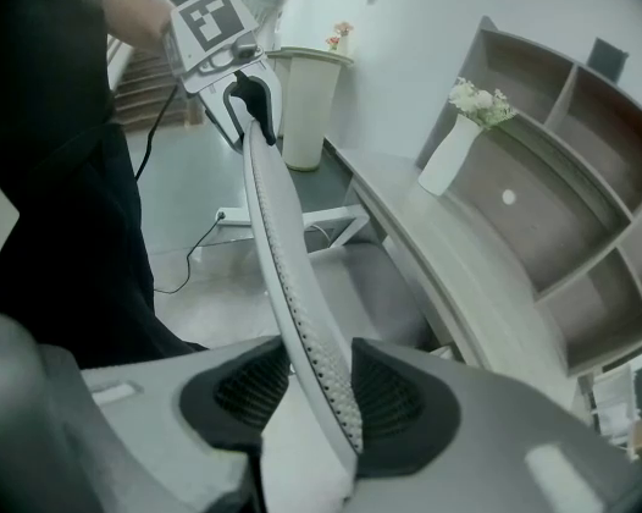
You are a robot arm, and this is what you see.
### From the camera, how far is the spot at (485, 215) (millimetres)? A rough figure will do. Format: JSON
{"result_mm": 534}

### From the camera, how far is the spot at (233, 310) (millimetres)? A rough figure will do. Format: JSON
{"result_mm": 889}

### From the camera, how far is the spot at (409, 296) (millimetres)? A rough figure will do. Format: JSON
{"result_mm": 774}

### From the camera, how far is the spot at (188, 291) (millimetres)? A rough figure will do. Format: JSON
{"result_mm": 882}

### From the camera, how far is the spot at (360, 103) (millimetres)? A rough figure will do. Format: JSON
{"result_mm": 1004}

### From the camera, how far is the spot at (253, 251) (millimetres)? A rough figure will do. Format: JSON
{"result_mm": 892}

